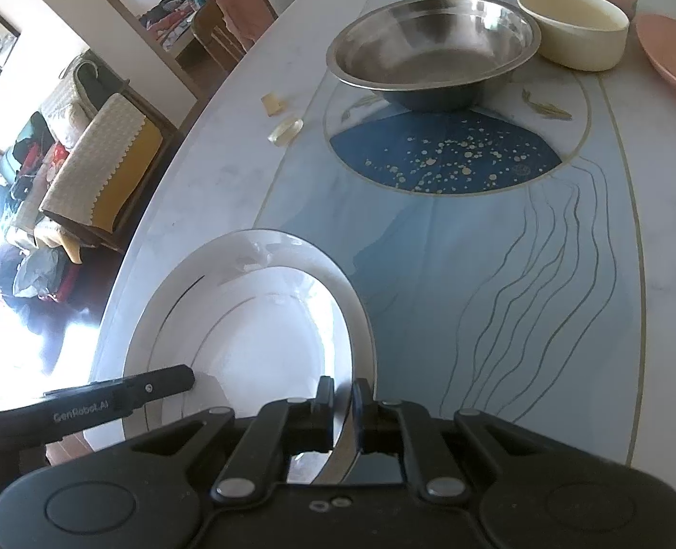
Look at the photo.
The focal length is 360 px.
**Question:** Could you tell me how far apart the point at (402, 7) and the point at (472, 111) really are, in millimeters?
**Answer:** around 157 millimeters

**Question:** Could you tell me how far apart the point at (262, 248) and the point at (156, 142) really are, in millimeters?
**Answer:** around 1972 millimeters

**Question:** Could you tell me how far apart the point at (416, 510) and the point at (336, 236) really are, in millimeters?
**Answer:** around 226 millimeters

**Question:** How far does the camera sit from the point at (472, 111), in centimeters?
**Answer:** around 26.8 centimeters

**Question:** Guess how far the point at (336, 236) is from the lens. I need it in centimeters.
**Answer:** around 26.4 centimeters

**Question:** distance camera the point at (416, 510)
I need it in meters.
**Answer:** around 0.048 meters

